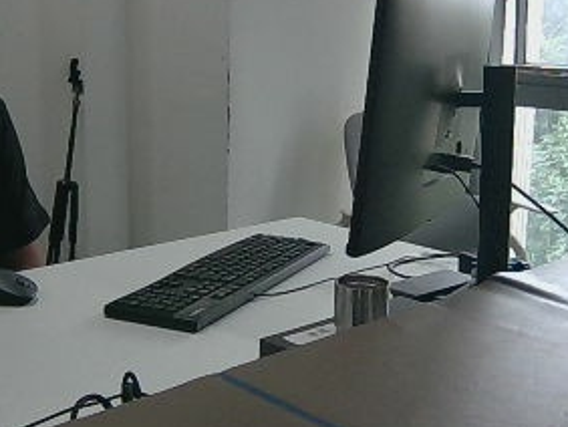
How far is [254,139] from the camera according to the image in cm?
248.8

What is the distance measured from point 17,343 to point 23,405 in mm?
186

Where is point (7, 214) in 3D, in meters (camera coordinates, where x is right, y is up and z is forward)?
(-0.434, -0.001, 1.469)

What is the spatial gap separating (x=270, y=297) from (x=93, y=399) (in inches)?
21.04

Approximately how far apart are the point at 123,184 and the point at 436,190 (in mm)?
1662

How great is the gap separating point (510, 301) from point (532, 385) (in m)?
0.236

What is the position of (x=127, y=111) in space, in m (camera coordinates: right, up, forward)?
(-0.444, 0.290, 2.662)

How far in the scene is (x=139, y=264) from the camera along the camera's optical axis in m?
1.468

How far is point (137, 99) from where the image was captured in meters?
2.626

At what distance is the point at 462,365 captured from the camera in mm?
811

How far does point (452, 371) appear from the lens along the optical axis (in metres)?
0.795

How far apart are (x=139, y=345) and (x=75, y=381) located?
0.126m

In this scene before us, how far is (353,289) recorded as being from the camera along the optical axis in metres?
0.970

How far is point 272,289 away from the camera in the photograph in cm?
134.6

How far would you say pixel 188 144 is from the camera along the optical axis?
2519 millimetres

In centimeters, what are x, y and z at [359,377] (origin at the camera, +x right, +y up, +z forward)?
(6.3, -13.6, 78.0)

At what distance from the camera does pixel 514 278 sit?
1.071 m
